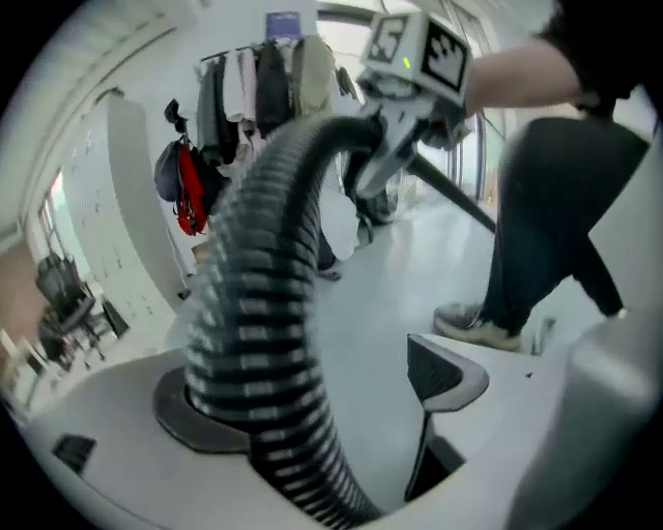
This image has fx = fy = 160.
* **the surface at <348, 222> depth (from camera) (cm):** 76
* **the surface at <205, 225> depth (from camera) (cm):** 83
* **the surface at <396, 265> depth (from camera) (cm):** 76
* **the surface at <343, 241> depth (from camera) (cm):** 71
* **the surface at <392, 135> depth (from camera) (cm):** 12
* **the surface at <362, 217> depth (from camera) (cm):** 101
